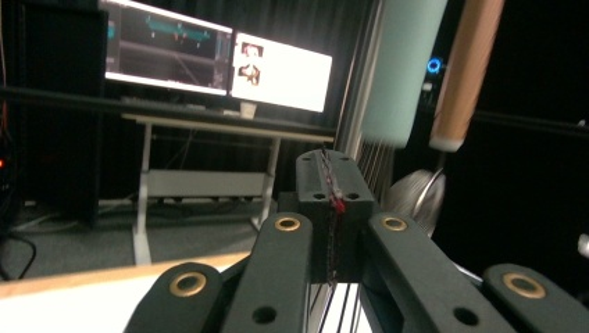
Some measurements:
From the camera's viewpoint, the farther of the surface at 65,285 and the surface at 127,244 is the surface at 127,244.
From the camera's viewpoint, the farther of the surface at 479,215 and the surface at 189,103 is the surface at 189,103.
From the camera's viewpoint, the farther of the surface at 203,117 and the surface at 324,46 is the surface at 324,46.
